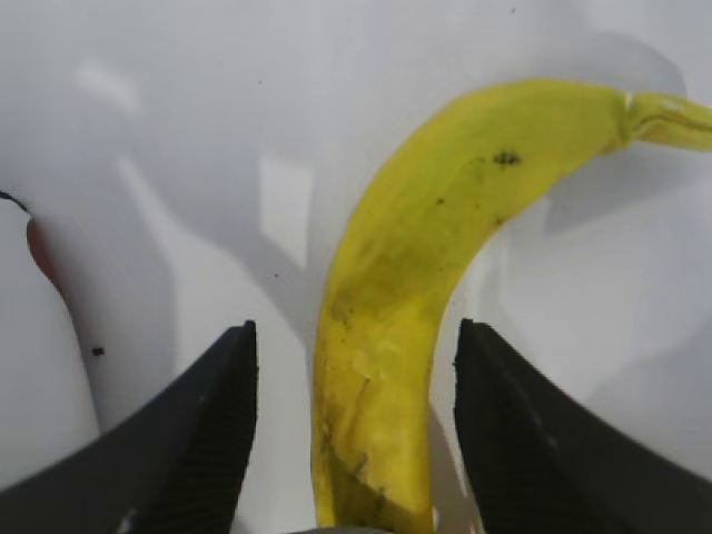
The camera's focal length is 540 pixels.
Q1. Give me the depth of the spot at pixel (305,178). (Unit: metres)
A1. 0.160

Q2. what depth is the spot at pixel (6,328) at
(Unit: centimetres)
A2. 14.3

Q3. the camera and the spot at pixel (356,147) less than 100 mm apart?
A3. no

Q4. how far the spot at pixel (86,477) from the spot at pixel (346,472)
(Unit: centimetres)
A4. 6.9

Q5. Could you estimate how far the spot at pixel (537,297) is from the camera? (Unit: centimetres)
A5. 15.5

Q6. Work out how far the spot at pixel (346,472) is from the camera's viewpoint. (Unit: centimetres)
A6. 12.4

